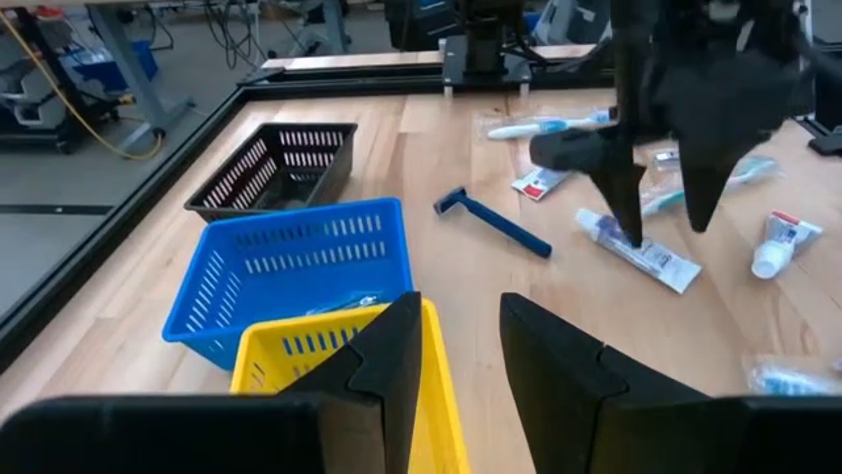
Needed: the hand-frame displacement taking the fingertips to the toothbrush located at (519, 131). right by 10.0 cm, up by 0.6 cm and forward by 42.1 cm
